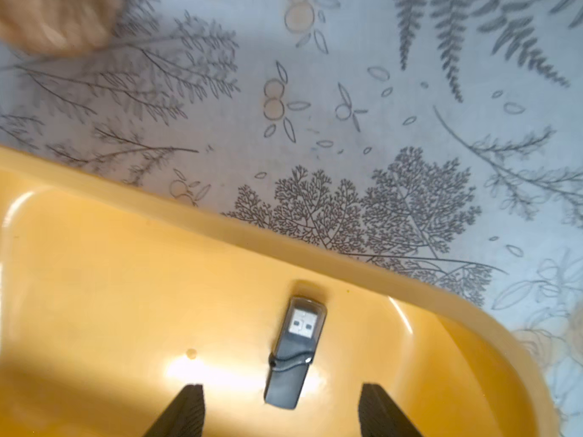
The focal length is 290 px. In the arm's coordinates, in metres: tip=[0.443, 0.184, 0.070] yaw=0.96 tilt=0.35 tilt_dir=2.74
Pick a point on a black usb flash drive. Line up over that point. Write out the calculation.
Black usb flash drive: at (289, 360)
Going straight down, the gripper lands at: (290, 338)
Error right in the image: about 0.000 m
Error up in the image: about -0.010 m
Image right, in the arm's axes = (cos(yaw), sin(yaw)) = (cos(0.96), sin(0.96)) = (0.574, 0.819)
Image up, in the arm's axes = (-sin(yaw), cos(yaw)) = (-0.819, 0.574)
Move = error right * image right + error up * image up = 0.000 * (0.574, 0.819) + (-0.010) * (-0.819, 0.574) = (0.008, -0.006) m
Goal = tip + move = (0.443, 0.184) + (0.008, -0.006) = (0.451, 0.178) m
Length of the move = sqrt(0.008^2 + (-0.006)^2) = 0.010 m
Lined up before the move (within 0.02 m)? 0.010 < 0.02, so yes
